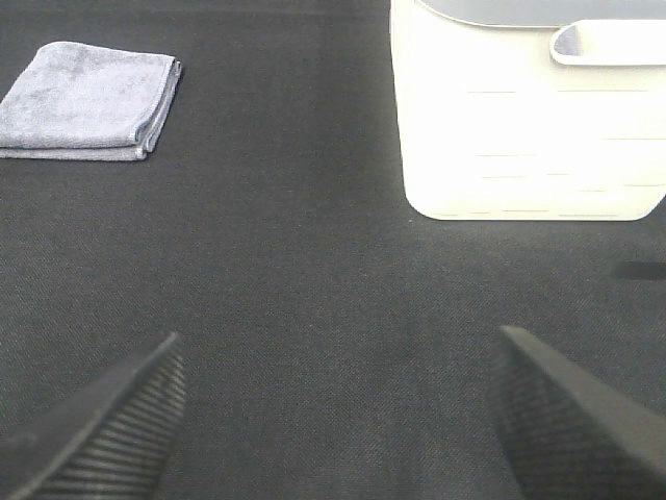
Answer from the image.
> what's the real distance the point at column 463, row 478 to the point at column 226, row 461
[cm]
15.1 cm
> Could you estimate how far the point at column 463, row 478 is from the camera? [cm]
33.1 cm
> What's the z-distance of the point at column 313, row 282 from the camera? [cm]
42.3 cm
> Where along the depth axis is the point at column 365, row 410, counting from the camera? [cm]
35.8 cm
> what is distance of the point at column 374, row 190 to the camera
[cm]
48.7 cm
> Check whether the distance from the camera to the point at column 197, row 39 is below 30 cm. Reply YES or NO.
NO
